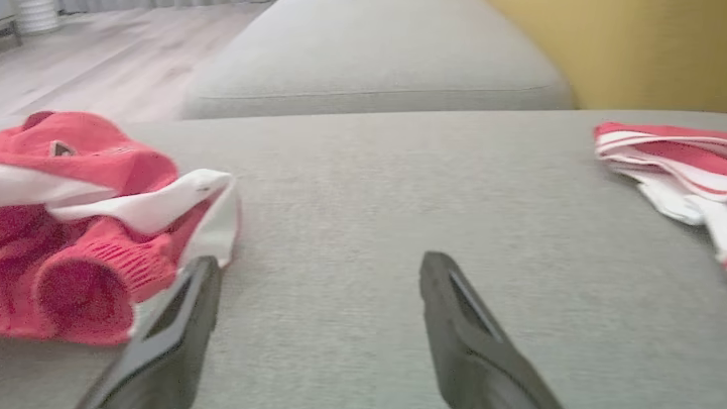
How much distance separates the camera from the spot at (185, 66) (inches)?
85.1

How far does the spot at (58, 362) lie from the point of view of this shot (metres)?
0.206

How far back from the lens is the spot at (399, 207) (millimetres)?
303

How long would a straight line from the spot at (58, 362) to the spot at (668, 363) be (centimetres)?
26.0

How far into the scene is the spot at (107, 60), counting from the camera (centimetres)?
232.5

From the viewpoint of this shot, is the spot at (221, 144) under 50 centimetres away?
Yes.

